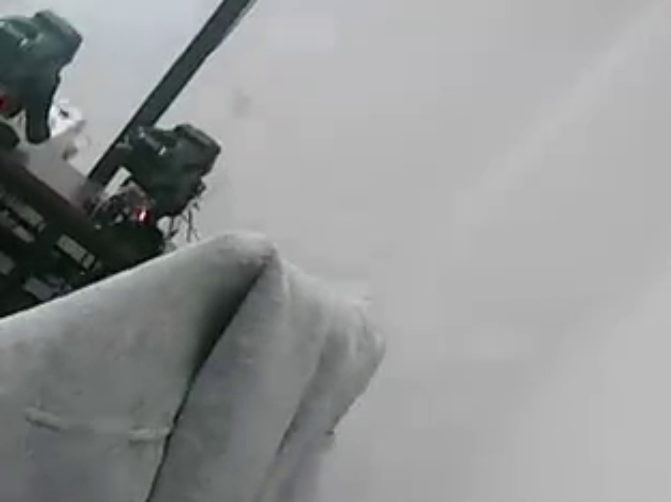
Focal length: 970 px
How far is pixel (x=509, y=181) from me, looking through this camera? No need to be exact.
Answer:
164 centimetres.
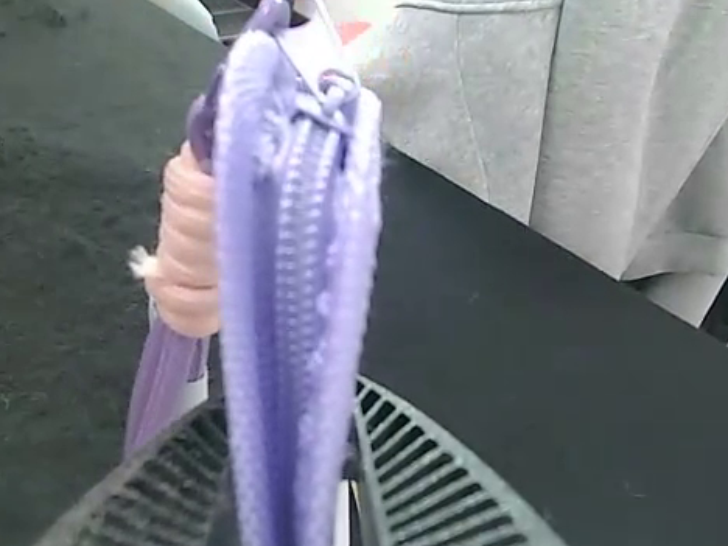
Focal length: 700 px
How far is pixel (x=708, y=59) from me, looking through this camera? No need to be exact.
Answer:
53 centimetres.
